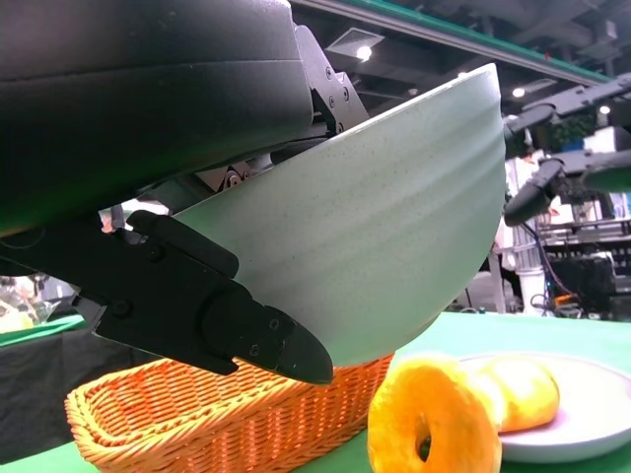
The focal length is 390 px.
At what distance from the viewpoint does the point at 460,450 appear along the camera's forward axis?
25.6cm

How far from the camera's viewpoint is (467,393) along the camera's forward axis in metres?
0.269

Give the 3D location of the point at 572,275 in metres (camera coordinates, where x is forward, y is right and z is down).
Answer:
(2.324, 1.515, 0.229)

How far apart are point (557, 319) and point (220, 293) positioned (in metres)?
0.666

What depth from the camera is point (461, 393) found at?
10.65 inches

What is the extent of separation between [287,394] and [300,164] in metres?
0.252

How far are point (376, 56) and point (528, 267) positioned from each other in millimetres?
2091

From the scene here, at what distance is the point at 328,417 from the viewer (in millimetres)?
340

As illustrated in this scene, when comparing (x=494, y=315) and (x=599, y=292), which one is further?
(x=599, y=292)

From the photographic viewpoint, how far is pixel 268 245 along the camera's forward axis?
9.3 centimetres

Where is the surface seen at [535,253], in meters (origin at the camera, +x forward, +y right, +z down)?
(2.401, 1.332, 0.100)

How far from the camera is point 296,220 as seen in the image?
9.1 cm

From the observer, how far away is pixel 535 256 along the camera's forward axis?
2399 millimetres

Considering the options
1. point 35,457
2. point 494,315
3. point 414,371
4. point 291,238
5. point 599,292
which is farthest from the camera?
point 599,292

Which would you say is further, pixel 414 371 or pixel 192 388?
pixel 192 388

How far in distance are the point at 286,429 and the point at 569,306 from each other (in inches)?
98.46

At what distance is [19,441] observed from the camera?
2.200 feet

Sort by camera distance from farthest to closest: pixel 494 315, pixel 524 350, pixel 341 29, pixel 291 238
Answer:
pixel 341 29 → pixel 494 315 → pixel 524 350 → pixel 291 238

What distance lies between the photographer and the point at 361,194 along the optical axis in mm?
93

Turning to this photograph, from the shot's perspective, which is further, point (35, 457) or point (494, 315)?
point (494, 315)

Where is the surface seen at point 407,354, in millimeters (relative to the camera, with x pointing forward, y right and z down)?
(563, 124, 170)

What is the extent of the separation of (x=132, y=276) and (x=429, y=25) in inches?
136.02

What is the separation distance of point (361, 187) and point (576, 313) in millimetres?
2682
